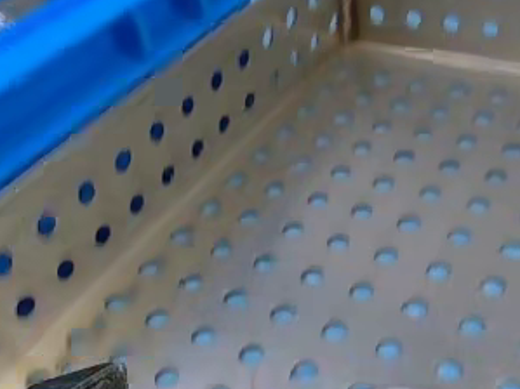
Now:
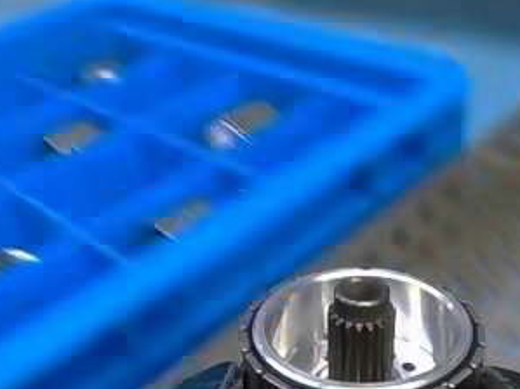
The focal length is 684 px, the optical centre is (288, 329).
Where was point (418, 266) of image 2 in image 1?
[220, 139]
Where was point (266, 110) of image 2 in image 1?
out of view
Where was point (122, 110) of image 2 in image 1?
out of view
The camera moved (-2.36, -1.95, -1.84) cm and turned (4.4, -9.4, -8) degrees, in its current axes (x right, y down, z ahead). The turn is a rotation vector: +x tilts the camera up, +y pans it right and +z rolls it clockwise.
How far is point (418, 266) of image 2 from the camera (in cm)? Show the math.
In image 1: (220, 139)
Lens distortion: small
Without the rotation = (220, 139) rotated by (-4.4, 9.4, 8) degrees = (355, 195)
Shift in y = 195 - 266 = -71 px
Pixels from centre = 195 - 329 = -134 px
Depth = (focal length × move down - pixels from centre × move ahead) / shift = (684 × (-1.95) - (-134) × (-1.84)) / (-71) = (-1333.8 - 246.56) / (-71) = -1580.36 / (-71) = 22.3 cm
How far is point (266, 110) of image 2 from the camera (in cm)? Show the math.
In image 1: out of view, so can't triangulate
Estimated depth ≈ 28.4 cm
